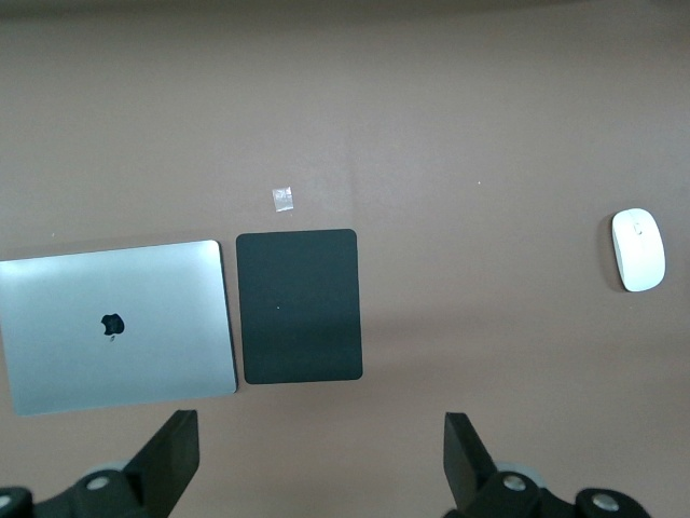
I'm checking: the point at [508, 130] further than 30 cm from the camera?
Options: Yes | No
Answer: Yes
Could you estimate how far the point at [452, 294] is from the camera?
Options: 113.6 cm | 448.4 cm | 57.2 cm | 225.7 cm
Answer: 57.2 cm
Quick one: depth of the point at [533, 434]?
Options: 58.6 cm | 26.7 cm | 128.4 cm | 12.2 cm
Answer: 58.6 cm
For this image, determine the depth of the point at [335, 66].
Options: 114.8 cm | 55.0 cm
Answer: 55.0 cm
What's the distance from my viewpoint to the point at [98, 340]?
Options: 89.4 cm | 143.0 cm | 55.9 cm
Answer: 55.9 cm
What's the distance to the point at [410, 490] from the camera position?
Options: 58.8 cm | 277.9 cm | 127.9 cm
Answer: 58.8 cm
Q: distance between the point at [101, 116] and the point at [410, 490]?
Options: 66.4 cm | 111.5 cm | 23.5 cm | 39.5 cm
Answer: 66.4 cm
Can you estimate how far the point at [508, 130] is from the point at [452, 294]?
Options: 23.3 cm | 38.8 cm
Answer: 23.3 cm
